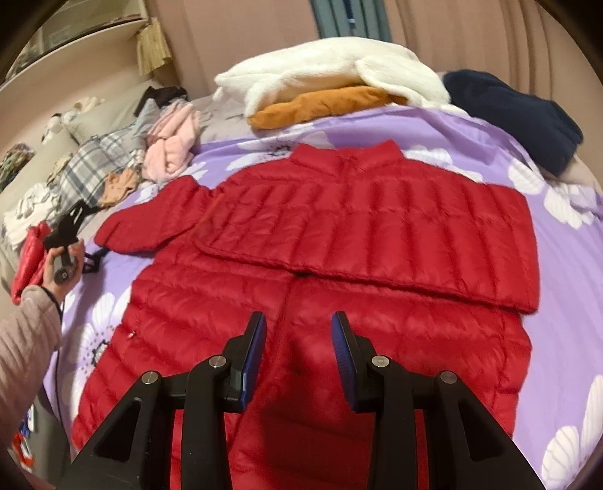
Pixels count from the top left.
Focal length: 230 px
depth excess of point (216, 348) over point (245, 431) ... 4.0 cm
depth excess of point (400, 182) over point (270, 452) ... 12.8 cm
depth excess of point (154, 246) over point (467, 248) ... 12.6 cm
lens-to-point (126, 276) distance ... 27.8 cm
